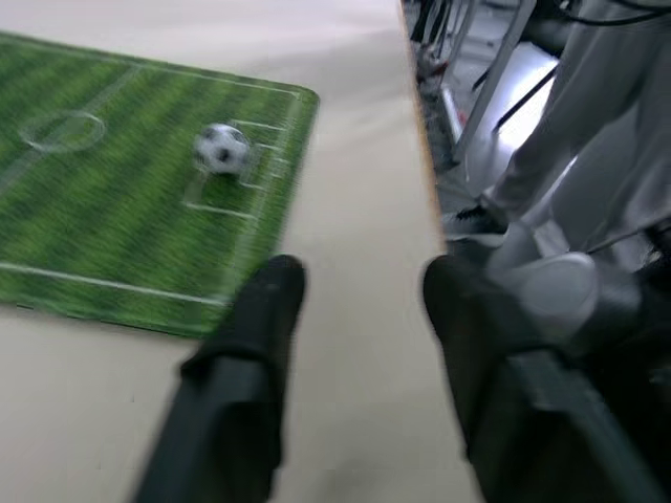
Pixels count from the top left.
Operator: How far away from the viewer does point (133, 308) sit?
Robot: 13.8 centimetres
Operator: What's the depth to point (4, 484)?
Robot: 10.1 centimetres
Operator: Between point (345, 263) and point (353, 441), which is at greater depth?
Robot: point (345, 263)
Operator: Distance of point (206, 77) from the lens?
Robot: 25.6 centimetres
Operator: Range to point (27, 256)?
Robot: 14.8 centimetres
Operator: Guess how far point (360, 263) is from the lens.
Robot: 16.9 centimetres
